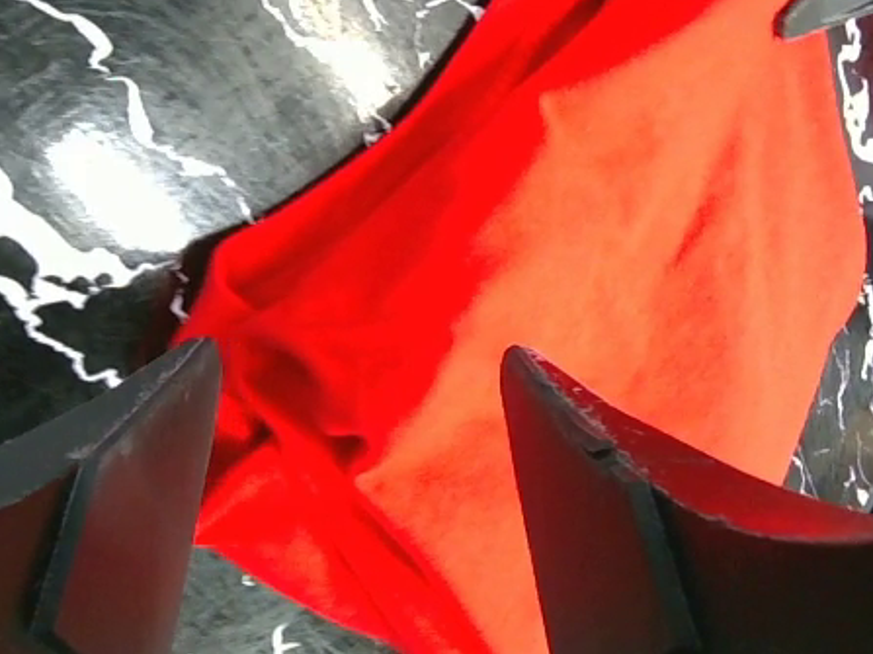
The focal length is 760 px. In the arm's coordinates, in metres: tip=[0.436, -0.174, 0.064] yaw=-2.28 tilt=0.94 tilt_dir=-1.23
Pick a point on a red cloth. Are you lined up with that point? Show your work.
Red cloth: at (612, 194)
Going straight down, the gripper lands at: (304, 350)
Error right in the image ~ 0.091 m
Error up in the image ~ 0.036 m
Image right, in the arm's axes = (cos(yaw), sin(yaw)) = (cos(-2.28), sin(-2.28)) = (-0.651, -0.759)
Image up, in the arm's axes = (-sin(yaw), cos(yaw)) = (0.759, -0.651)
Move = error right * image right + error up * image up = 0.091 * (-0.651, -0.759) + 0.036 * (0.759, -0.651) = (-0.032, -0.093) m
Target = tip + move = (0.436, -0.174) + (-0.032, -0.093) = (0.404, -0.267) m
Length of the move = sqrt((-0.032)**2 + (-0.093)**2) = 0.098 m
Lined up (within 0.02 m)? 0.098 >= 0.02, so no
